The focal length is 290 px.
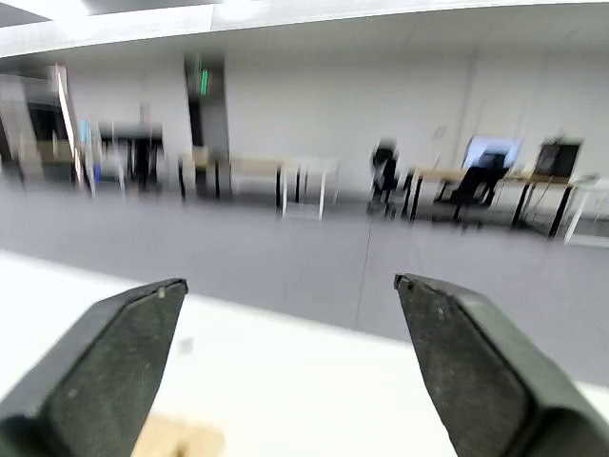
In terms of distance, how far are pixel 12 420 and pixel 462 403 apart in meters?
0.09

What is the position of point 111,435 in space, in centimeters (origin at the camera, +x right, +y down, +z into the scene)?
(-4.1, 4.0, 6.2)

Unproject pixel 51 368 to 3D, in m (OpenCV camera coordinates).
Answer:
(-0.046, 0.022, 0.053)

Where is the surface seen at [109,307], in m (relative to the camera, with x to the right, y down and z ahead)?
(-0.045, 0.013, 0.068)

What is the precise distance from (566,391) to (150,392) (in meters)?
0.09

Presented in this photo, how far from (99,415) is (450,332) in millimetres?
80

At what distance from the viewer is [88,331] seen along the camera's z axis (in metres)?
0.06

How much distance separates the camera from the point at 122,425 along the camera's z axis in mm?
66

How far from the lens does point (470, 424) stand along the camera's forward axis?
0.06m

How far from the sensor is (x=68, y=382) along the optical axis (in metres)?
0.05

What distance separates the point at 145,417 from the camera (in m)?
0.08

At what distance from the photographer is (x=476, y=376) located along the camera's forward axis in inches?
2.45

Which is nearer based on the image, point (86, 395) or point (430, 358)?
point (86, 395)

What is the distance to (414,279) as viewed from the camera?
0.296 ft

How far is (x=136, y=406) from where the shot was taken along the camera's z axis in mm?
72

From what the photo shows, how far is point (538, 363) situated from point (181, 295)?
9.7cm

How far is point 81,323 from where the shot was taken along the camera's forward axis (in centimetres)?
6.4

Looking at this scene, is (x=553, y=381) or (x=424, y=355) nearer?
(x=553, y=381)

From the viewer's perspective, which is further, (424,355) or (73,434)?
(424,355)

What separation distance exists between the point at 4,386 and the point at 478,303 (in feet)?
1.68
